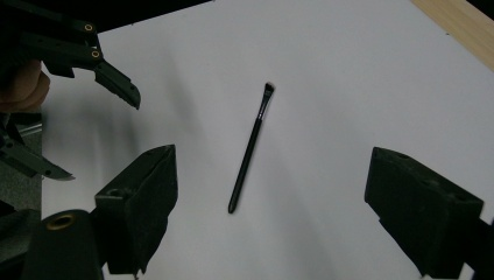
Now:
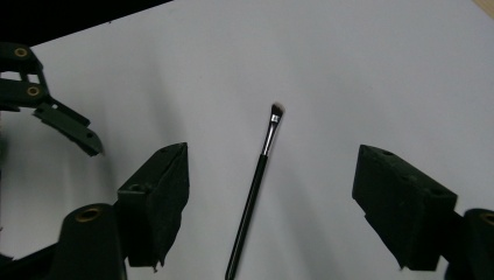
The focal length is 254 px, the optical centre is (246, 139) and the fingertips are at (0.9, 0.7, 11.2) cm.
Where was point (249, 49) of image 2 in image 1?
[247, 44]
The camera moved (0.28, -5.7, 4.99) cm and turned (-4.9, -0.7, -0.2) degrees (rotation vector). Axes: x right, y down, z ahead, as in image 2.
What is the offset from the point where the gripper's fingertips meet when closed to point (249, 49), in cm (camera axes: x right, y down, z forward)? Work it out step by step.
In image 1: (247, 44)
Lens distortion: small
Without the rotation = (247, 44) rotated by (4.9, 0.7, 0.2) degrees = (251, 18)
Parallax in y = 18 - 49 = -31 px
Pixels from centre = 18 - 139 = -121 px
Depth = (focal length × move down - pixels from centre × move ahead) / parallax = (254 × (-5.7) - (-121) × 4.99) / (-31) = (-1447.8 - (-603.79)) / (-31) = -844.01 / (-31) = 27.2 cm
Right of the camera = (x - centre x) × depth / focal length = (249 - 246) × 27.2 / 254 = 0.3 cm
Down from the camera = (y - centre y) × depth / focal length = (49 - 139) × 27.2 / 254 = -9.6 cm
Offset = (right, down, depth) - fingertips = (0.3, -9.6, 27.2) - (0.9, 0.7, 11.2) = (-0.6, -10.3, 16.0) cm
Would closing now pinch that exact spot? no
